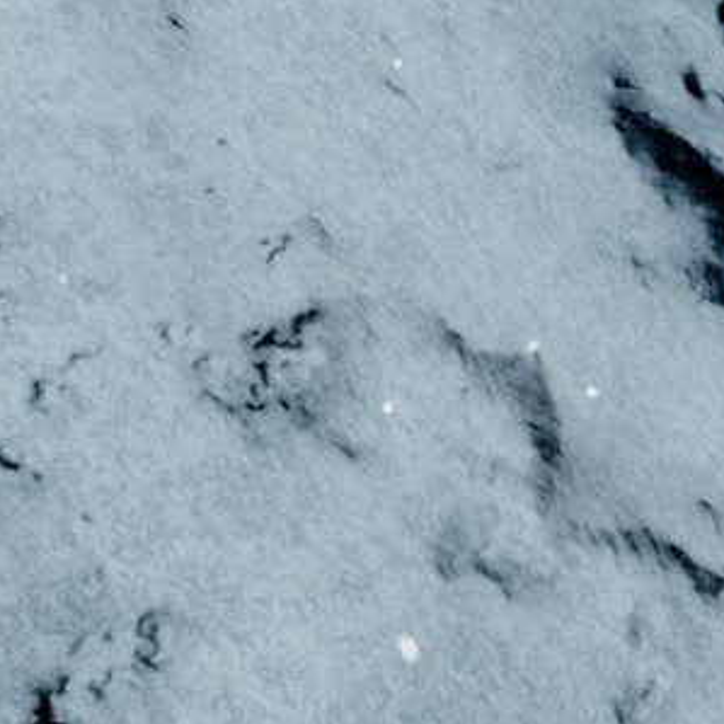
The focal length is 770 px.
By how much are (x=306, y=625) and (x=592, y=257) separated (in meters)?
3.25

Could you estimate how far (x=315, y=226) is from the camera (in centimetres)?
416

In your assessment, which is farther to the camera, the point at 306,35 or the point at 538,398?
the point at 306,35

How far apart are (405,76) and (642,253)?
6.53 ft

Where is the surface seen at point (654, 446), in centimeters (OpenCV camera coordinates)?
(171, 52, 476)

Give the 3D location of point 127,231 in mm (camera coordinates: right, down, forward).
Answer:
(-1115, -604, 3600)

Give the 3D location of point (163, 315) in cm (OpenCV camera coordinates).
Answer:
(-91, -20, 345)

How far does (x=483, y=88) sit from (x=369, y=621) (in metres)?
3.72

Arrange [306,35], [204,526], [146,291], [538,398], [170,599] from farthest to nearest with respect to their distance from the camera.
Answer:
[306,35] → [538,398] → [146,291] → [204,526] → [170,599]

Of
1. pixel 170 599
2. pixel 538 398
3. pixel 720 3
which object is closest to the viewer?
pixel 170 599

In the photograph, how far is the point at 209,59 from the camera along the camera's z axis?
4.38 m

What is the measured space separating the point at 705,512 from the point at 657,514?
17.2 inches

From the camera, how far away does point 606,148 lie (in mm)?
5784

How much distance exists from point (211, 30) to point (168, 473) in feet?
8.85

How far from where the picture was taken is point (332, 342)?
3789mm

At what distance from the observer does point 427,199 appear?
15.6 ft

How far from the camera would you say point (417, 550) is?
138 inches

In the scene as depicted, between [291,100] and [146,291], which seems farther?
[291,100]

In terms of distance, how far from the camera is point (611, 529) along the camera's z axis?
13.6 feet

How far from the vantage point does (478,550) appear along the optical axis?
365 cm

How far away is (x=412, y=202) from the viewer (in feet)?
15.3

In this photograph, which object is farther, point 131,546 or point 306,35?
point 306,35

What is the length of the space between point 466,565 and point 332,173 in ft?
7.43
